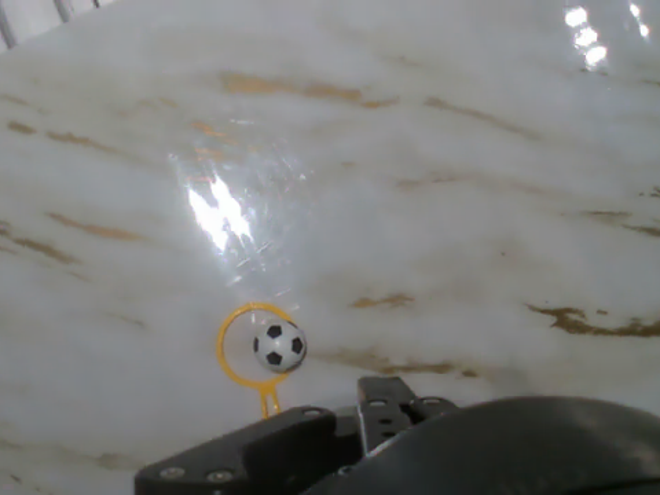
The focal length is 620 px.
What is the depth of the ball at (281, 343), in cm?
40.9
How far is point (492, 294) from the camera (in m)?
0.447
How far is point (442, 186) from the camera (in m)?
0.451
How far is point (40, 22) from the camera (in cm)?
45.8
